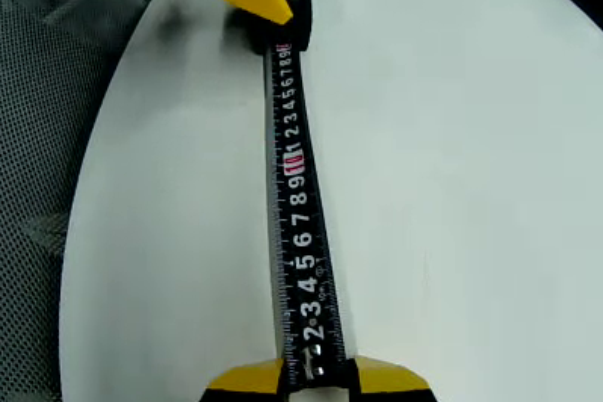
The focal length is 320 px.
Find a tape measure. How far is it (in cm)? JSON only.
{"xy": [307, 310], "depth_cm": 12.4}
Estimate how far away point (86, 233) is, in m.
0.154
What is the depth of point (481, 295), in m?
0.132
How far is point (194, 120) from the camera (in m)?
0.182
